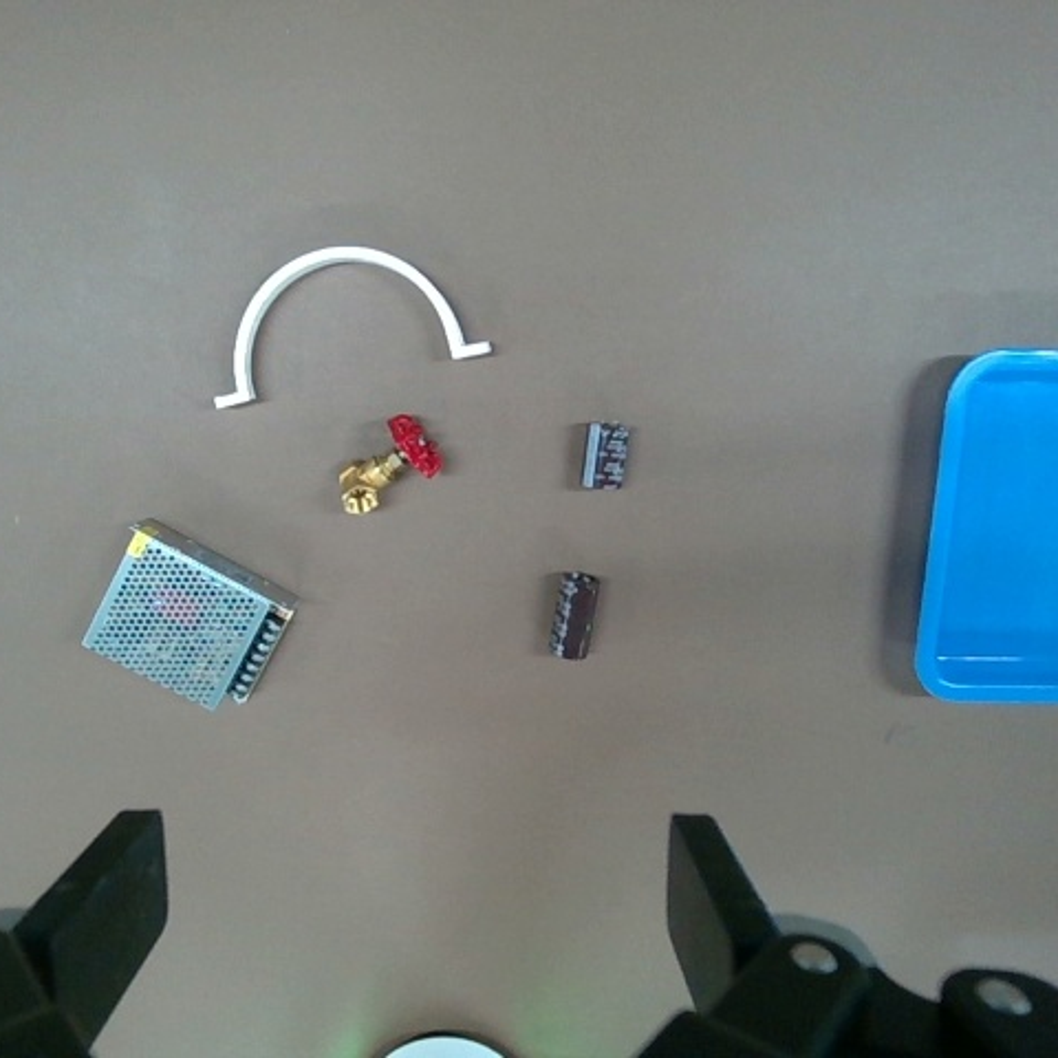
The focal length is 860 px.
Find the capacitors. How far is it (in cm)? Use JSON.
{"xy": [574, 616], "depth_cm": 63.5}
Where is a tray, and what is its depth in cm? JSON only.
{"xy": [1048, 664], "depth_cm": 67.0}
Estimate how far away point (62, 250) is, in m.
0.606
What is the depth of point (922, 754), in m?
0.692
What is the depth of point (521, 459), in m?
0.641
